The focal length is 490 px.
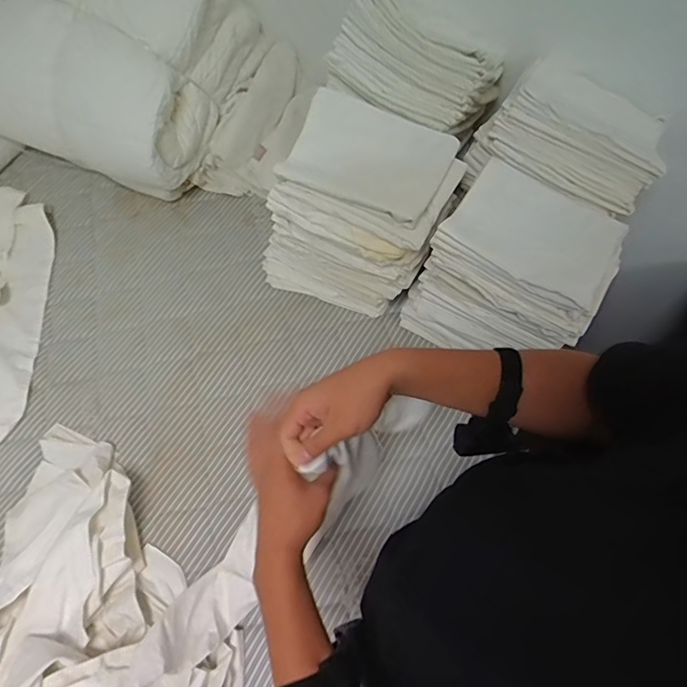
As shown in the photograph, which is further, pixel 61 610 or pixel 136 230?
pixel 136 230

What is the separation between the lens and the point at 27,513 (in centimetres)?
81.6

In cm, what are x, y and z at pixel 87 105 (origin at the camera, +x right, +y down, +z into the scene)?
(-48.0, -44.7, 92.4)

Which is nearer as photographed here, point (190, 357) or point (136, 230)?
point (190, 357)

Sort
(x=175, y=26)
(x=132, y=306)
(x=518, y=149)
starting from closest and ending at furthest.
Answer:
(x=518, y=149)
(x=175, y=26)
(x=132, y=306)

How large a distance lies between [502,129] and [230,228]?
2.006ft

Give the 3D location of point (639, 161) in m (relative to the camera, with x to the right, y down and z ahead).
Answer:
(0.470, -0.290, 0.783)

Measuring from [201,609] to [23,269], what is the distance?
846 mm

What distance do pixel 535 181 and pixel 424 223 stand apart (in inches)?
8.29

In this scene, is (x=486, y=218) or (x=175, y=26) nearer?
(x=486, y=218)

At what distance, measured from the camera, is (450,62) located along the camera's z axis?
2.593 feet

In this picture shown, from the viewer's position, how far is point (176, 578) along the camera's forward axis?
2.686 feet

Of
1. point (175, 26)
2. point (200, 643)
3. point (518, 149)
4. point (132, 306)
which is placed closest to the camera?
point (200, 643)

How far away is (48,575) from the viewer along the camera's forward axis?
2.482 ft

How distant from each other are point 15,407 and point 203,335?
38.4 centimetres

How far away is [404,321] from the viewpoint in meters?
1.018

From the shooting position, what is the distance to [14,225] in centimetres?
114.3

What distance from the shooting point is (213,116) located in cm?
110.0

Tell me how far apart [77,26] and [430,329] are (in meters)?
0.876

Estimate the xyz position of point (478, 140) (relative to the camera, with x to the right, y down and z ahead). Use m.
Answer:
(0.239, -0.360, 0.874)

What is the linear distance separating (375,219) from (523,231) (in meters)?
0.240

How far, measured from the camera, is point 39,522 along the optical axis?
0.803m

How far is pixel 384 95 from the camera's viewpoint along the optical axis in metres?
0.874
